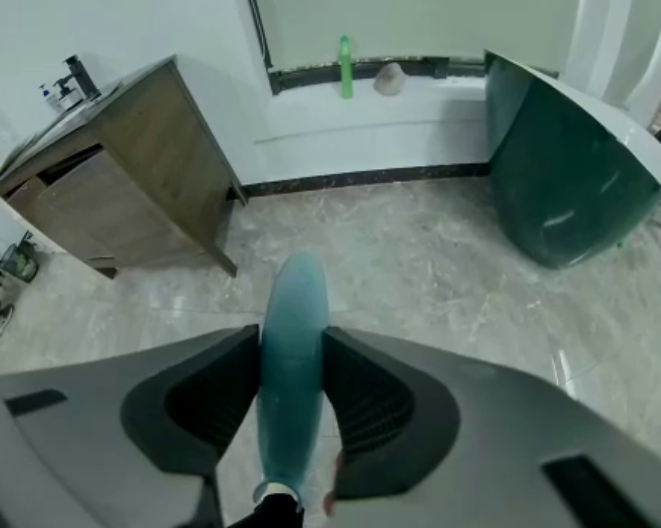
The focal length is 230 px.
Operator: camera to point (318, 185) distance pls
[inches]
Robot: 43.5 in
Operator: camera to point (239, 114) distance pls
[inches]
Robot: 28.2 in
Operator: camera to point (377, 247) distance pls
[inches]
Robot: 37.4 in
